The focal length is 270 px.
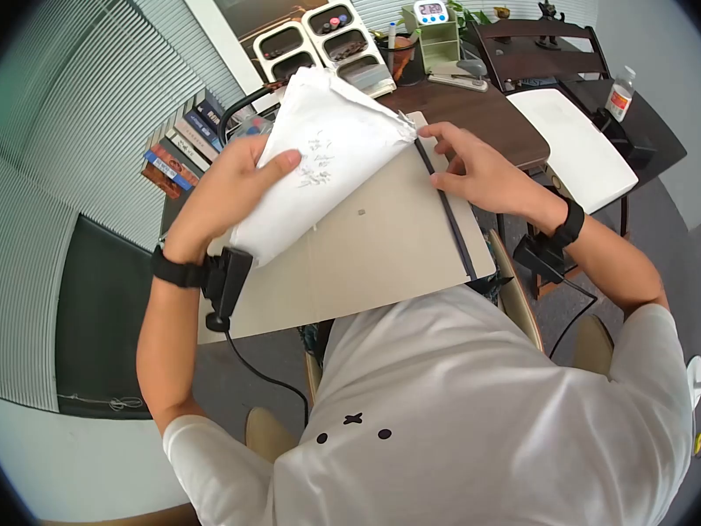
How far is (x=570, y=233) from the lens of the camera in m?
0.222

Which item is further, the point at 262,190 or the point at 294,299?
the point at 294,299

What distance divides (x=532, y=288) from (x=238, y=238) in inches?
40.14

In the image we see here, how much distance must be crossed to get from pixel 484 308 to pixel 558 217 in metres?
0.156

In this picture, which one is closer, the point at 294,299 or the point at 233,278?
the point at 233,278

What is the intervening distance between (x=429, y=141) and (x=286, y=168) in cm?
25.9

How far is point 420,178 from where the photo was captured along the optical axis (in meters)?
0.385

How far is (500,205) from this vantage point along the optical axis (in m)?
0.244

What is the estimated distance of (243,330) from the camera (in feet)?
1.259

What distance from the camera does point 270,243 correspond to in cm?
29.6

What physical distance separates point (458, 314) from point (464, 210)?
139 mm

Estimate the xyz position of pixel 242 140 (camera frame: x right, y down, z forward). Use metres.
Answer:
(-0.101, -0.114, 0.219)

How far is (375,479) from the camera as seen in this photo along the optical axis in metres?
0.158

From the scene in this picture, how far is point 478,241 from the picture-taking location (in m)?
0.314

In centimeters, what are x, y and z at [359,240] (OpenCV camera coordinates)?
(1.3, -3.1, 37.5)

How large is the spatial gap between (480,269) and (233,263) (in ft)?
0.915

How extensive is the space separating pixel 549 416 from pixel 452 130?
313 millimetres

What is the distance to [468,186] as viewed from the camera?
0.262 meters

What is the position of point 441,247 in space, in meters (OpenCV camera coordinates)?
(0.122, -0.021, 0.346)

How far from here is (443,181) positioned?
0.291 m
